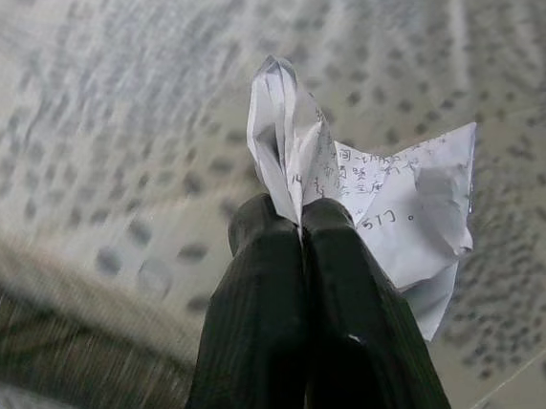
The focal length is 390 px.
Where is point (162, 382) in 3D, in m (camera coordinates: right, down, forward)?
(-0.027, 0.043, 0.094)

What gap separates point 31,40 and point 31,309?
0.080 metres

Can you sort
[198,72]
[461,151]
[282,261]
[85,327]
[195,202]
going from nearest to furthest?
[282,261] → [85,327] → [195,202] → [198,72] → [461,151]

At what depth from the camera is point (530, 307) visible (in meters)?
0.148

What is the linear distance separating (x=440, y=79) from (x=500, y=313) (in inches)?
4.27

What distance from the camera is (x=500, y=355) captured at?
13.4cm

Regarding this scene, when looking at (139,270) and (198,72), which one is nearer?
(139,270)

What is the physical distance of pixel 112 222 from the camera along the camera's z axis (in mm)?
104

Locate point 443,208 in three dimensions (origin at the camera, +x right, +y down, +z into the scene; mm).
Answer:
(58, 1, 136)

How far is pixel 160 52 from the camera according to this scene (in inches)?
5.16

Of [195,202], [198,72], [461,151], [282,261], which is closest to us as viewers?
[282,261]

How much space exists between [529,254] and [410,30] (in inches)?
4.65

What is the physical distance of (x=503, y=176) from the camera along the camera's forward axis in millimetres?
174

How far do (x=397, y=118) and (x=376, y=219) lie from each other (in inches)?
2.08

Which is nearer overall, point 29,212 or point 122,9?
point 29,212

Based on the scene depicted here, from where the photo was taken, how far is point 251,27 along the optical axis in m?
0.153

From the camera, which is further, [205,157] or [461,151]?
[461,151]

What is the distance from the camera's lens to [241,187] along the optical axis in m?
0.118

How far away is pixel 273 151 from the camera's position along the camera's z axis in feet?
0.362

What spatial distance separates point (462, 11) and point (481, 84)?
5.6cm

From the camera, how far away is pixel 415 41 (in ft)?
0.635

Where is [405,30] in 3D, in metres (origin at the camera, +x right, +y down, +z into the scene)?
(0.066, -0.086, 0.194)

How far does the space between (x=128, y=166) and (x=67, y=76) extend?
0.035 m
